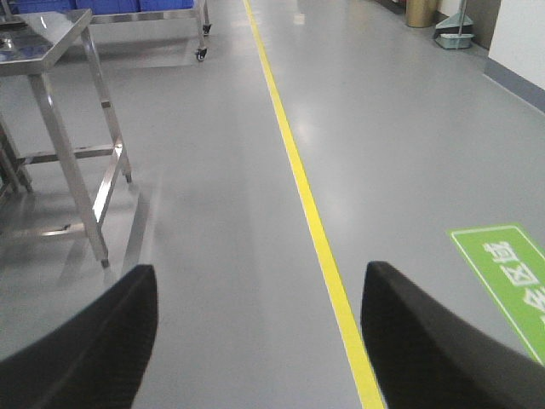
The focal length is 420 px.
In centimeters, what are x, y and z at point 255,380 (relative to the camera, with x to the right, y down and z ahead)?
(-1.7, 53.5, 116.9)

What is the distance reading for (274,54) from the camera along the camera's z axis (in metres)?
3.493

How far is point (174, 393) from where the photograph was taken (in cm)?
115.4

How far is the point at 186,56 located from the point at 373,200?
2409mm

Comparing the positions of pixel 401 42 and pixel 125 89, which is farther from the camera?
pixel 401 42

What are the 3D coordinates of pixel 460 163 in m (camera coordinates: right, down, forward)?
(0.940, -0.110, 2.010)

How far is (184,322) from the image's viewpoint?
4.399ft

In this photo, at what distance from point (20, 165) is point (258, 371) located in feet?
4.720

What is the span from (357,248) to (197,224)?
648mm

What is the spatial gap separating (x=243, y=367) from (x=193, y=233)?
0.633 m

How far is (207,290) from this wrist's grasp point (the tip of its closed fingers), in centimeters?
137.3

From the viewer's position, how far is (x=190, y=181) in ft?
6.594

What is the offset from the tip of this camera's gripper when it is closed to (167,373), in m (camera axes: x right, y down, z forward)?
(-0.268, 0.500, 1.081)

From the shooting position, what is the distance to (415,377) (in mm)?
88

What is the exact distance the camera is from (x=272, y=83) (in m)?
2.970

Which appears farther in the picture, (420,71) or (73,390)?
(420,71)

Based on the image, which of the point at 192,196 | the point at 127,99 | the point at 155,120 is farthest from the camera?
the point at 127,99

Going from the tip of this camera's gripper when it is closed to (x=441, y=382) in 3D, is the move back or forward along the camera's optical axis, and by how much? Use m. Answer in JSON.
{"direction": "back", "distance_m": 0.044}

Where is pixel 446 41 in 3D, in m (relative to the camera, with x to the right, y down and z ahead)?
(1.456, -1.145, 3.346)

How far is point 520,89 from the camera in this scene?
2564mm

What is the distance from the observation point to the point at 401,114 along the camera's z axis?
2.461 m

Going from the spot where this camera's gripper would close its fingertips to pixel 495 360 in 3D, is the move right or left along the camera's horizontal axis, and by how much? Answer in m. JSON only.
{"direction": "right", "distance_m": 0.040}

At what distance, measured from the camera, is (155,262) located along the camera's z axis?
1.572 meters

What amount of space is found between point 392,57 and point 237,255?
7.845ft

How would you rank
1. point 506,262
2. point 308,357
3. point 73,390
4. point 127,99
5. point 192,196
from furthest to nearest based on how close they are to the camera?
point 127,99, point 192,196, point 506,262, point 308,357, point 73,390

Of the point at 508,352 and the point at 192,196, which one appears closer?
the point at 508,352

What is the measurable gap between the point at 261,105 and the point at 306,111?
0.309 m
